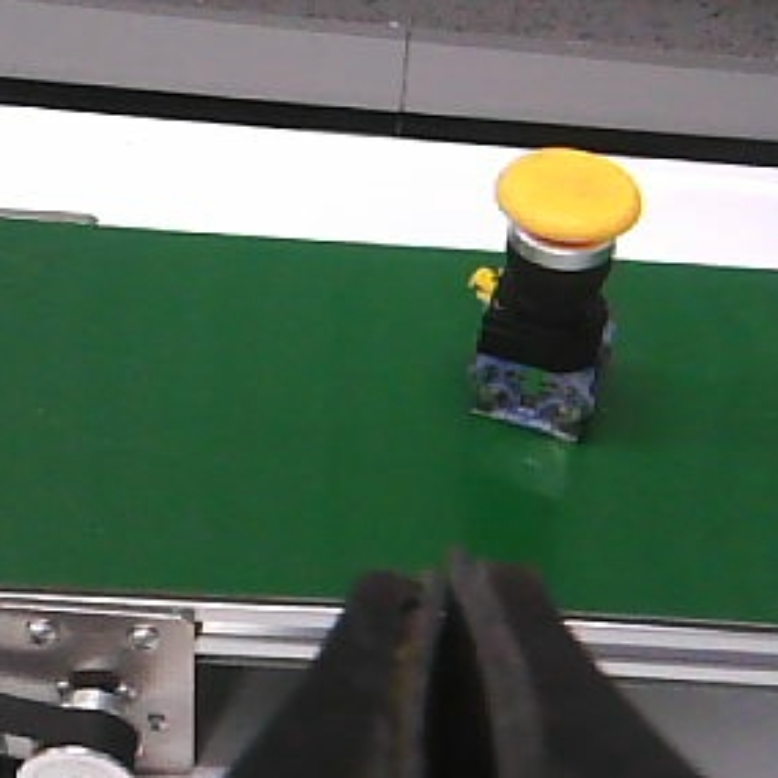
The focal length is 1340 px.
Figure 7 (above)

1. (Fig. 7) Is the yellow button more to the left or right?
Right.
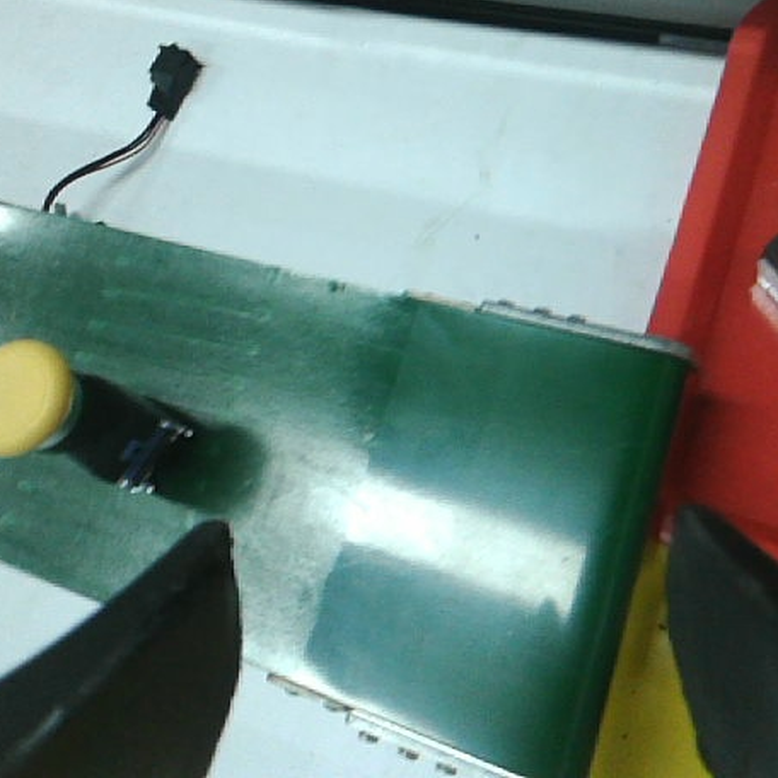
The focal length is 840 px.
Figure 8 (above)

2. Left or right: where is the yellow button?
Left.
